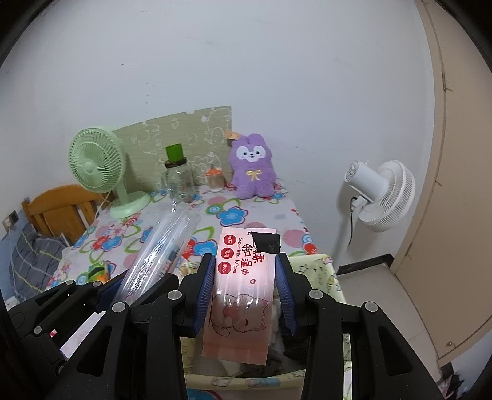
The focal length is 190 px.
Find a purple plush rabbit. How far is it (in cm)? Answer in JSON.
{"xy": [250, 158], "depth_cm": 55.7}
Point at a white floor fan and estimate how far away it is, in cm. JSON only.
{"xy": [386, 189], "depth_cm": 52.1}
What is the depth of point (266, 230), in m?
0.135
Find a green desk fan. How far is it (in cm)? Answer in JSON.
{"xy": [96, 154], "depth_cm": 38.8}
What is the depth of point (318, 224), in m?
0.833
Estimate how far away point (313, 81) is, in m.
0.520
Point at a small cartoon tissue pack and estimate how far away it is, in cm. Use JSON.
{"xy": [236, 331], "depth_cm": 9.4}
